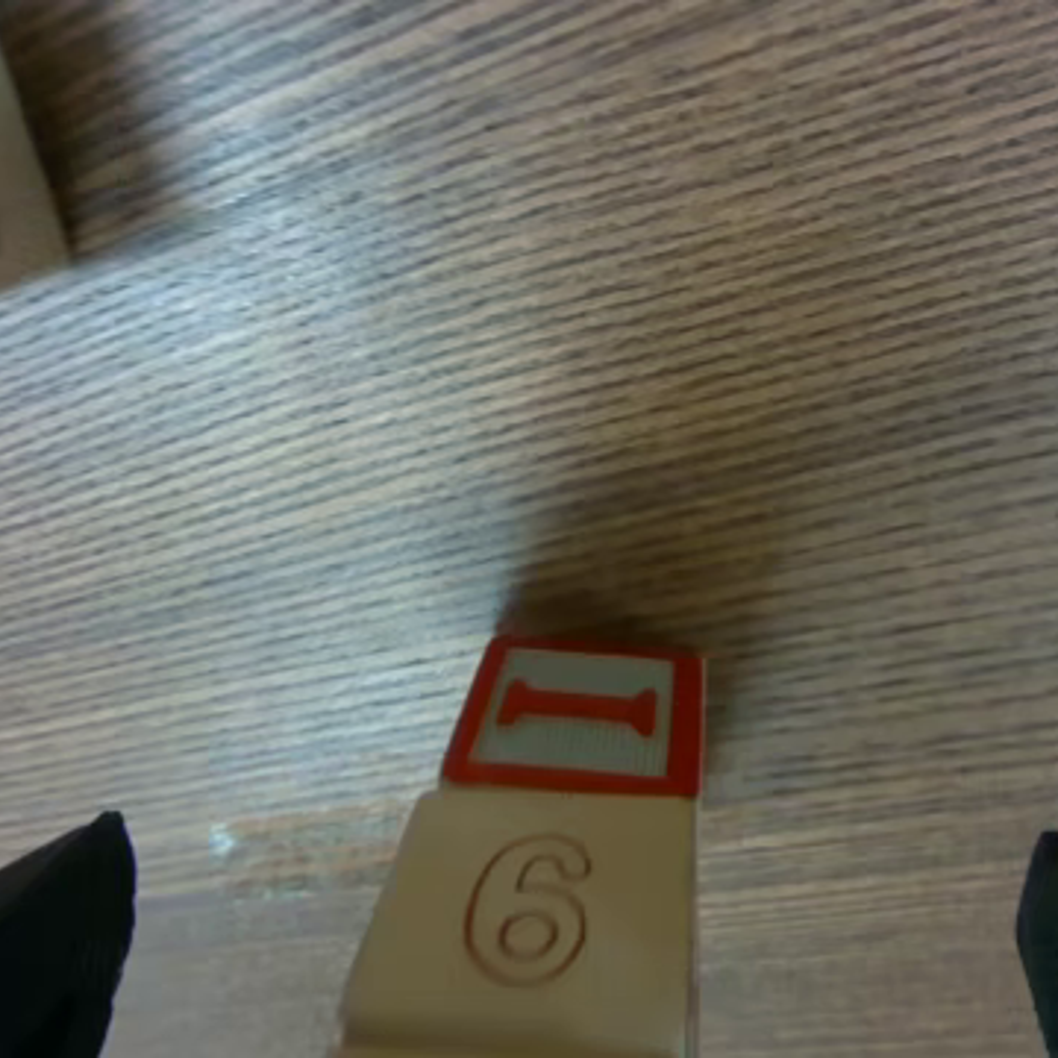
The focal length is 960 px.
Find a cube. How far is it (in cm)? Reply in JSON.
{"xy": [530, 941], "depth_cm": 8.9}
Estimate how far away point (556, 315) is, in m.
0.113
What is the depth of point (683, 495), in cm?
12.1
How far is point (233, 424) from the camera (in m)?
0.126
